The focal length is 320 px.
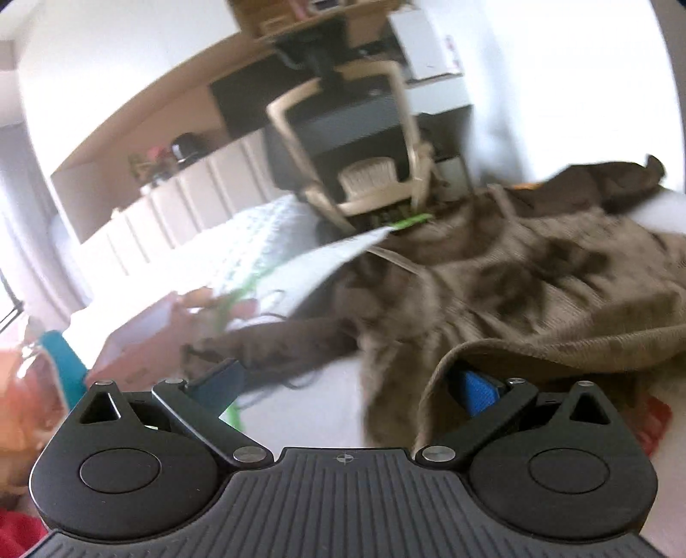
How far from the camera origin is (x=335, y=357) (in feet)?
1.063

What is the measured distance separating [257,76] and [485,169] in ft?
4.572

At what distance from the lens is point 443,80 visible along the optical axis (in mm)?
1224

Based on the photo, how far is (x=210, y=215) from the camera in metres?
1.517

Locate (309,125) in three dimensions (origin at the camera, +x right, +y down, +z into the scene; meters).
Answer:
(-0.123, -0.569, 1.012)

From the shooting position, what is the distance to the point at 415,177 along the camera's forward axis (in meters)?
1.055

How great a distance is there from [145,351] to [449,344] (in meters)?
0.458

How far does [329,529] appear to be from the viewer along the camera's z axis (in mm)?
43

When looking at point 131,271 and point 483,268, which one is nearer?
point 483,268

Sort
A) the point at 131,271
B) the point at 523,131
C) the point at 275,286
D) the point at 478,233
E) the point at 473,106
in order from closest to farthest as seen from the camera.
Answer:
the point at 478,233, the point at 275,286, the point at 523,131, the point at 473,106, the point at 131,271

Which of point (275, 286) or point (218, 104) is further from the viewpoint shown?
point (218, 104)

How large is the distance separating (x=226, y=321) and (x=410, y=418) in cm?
36.1

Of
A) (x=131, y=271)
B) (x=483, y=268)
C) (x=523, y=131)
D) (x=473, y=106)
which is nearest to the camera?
(x=483, y=268)

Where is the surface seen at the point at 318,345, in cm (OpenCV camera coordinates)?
(-2.7, 5.6, 32.2)

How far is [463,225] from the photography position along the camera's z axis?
406mm

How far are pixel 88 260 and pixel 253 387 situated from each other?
2156mm

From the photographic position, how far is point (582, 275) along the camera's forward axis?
247 mm

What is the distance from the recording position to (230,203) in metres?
1.486

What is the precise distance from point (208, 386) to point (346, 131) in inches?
43.29

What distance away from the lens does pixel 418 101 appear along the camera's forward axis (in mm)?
1262

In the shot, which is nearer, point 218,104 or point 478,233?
point 478,233

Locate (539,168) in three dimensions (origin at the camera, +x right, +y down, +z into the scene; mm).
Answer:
(792, -497, 1076)

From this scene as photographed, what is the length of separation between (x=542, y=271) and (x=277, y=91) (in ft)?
5.883
